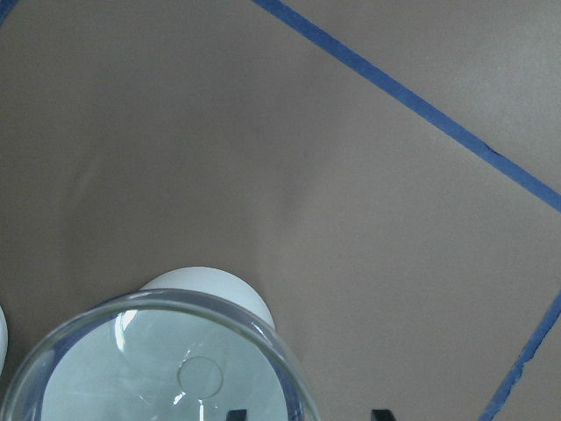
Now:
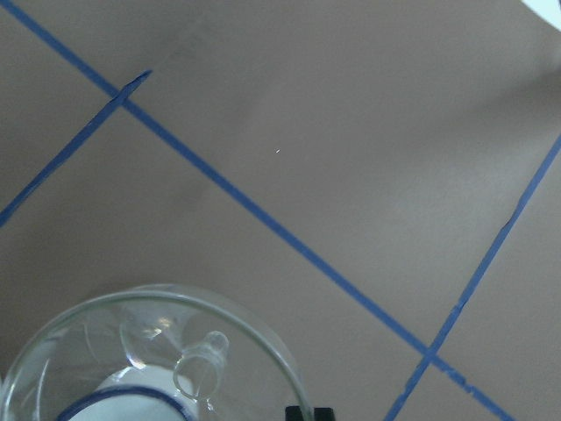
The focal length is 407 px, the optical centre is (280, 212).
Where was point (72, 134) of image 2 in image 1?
out of view
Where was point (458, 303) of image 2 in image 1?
out of view
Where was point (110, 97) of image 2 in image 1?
out of view
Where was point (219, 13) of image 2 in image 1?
out of view
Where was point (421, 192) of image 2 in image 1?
out of view
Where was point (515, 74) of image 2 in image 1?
out of view
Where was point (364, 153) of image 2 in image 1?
out of view
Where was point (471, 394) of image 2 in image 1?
out of view
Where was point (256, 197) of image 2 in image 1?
out of view
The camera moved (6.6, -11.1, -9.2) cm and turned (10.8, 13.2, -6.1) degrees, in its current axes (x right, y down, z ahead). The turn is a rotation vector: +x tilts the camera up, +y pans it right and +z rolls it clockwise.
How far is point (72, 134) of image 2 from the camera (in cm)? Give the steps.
In image 1: out of view, so can't triangulate
Estimated depth ≈ 35.0 cm
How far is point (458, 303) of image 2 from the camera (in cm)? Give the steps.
In image 1: out of view, so can't triangulate
Estimated depth ≈ 41.5 cm
